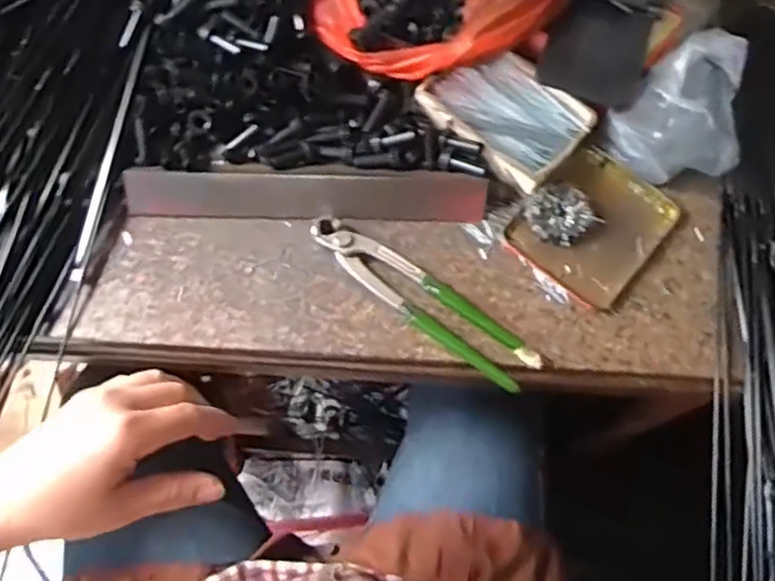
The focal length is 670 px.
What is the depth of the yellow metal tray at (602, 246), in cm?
54.2
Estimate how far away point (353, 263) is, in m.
0.51
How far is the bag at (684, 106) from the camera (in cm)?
54.6
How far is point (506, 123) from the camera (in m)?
0.54
